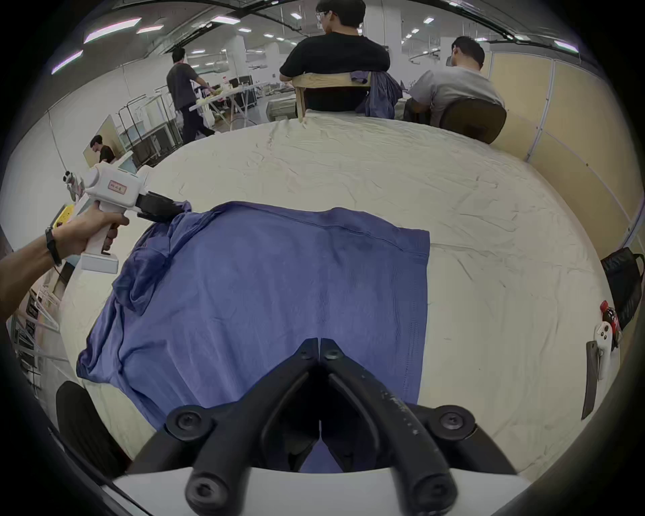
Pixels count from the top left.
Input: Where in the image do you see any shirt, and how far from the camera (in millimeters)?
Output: column 261, row 286, 211 millimeters
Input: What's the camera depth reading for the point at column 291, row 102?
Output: 1387 millimeters or so.
